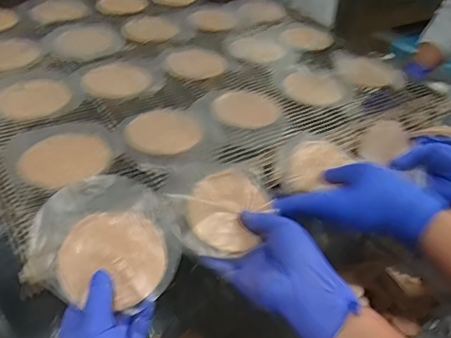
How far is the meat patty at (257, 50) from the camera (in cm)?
67.2
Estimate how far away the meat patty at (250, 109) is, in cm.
54.3
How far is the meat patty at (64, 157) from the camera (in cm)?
43.3
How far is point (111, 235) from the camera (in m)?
0.361
